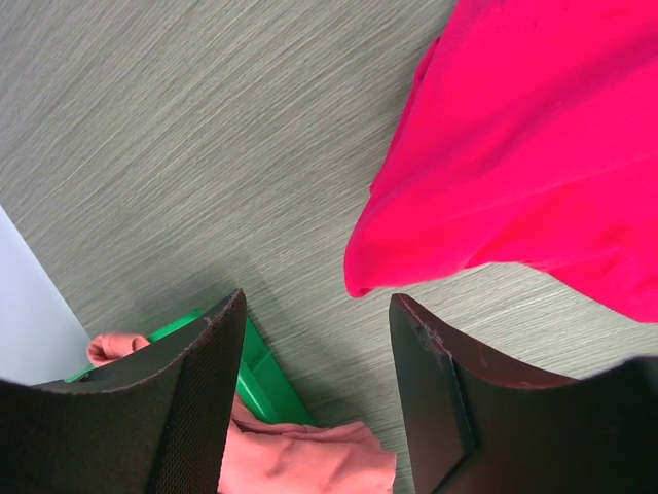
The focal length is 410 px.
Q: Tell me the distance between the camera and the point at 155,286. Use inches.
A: It's 14 inches away.
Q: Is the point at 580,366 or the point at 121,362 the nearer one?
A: It looks like the point at 121,362 is nearer.
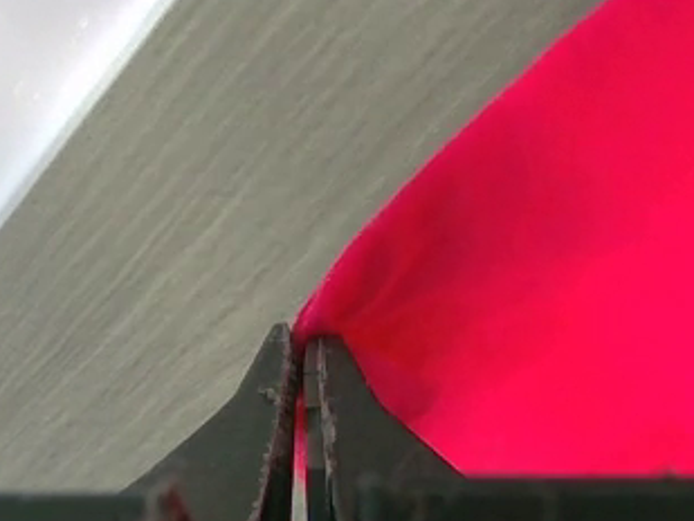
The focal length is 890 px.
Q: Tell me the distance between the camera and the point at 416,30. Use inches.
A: It's 11 inches away.
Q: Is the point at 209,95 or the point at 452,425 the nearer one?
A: It looks like the point at 452,425 is nearer.
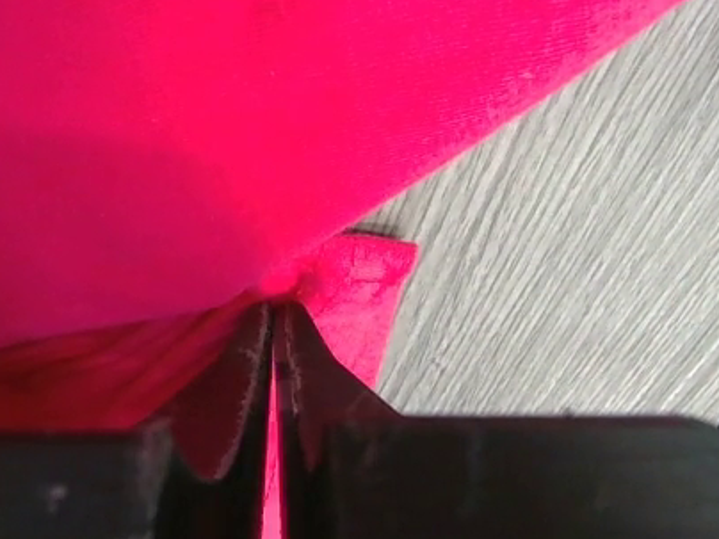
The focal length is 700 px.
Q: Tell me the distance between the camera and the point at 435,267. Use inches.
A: It's 6 inches away.
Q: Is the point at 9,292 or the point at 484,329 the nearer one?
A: It looks like the point at 9,292 is nearer.
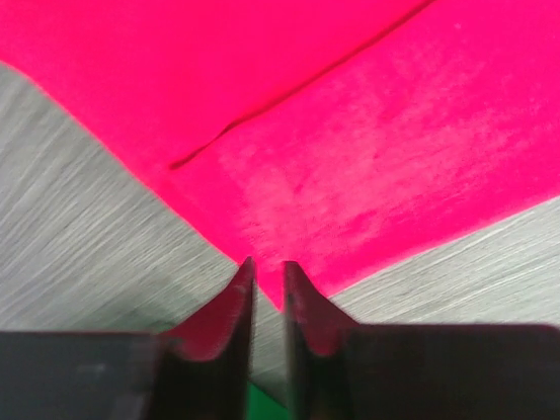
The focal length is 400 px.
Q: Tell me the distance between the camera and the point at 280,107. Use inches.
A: It's 7 inches away.
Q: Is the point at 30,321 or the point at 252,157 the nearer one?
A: It looks like the point at 252,157 is nearer.
